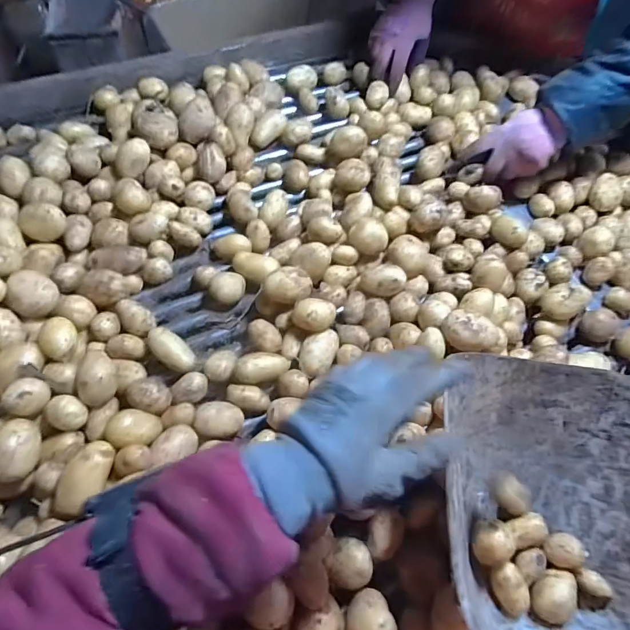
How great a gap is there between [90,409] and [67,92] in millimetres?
553

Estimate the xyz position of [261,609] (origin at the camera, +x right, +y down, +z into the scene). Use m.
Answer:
(-0.046, 0.253, 0.354)

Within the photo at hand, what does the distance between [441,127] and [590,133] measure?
0.226 meters

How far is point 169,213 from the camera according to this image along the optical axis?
59.3cm

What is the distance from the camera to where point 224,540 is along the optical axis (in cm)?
23.8

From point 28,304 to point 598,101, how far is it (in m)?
0.752

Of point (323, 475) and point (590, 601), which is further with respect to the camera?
point (590, 601)

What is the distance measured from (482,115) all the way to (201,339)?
62.1cm

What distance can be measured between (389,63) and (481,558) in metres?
0.744

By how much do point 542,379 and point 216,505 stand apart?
1.011 ft

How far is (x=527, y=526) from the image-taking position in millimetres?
359

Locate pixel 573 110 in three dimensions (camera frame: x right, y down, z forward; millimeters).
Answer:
(354, -281, 566)

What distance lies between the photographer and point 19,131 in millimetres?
667

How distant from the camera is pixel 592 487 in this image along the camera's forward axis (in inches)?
14.98

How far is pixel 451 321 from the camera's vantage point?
0.469 meters

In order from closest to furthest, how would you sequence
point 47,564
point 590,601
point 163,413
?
point 47,564 < point 590,601 < point 163,413

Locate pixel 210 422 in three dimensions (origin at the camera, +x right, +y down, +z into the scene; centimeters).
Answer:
(-11.6, 11.9, 45.6)

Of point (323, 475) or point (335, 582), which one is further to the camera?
point (335, 582)

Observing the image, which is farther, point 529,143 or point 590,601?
point 529,143

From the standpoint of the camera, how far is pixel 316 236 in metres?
0.563

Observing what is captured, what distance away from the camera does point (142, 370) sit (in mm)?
482

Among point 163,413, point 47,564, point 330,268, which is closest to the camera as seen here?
point 47,564

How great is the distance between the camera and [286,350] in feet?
1.680
